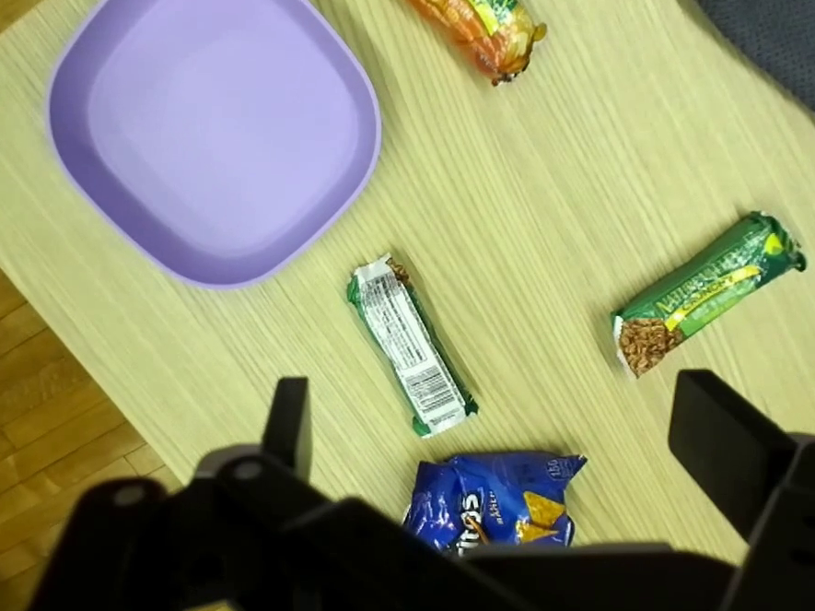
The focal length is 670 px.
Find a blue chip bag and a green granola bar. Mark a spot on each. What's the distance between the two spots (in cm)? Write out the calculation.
Blue chip bag: pixel (496, 497), depth ~ 48.4 cm
Green granola bar: pixel (705, 296), depth ~ 44.2 cm
Gap across the image ~ 19.3 cm
Depth gap = 48.4 - 44.2 = 4.2 cm
Distance = sqrt(gap across the image**2 + depth gap**2) = sqrt(19.3**2 + 4.2**2) = 19.8 cm
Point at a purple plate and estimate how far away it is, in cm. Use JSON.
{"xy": [221, 128], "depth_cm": 43.7}
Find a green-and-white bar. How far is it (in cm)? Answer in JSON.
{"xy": [410, 345], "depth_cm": 45.8}
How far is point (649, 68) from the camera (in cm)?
42.1
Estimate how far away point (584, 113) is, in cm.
43.1
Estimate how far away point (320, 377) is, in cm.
49.6
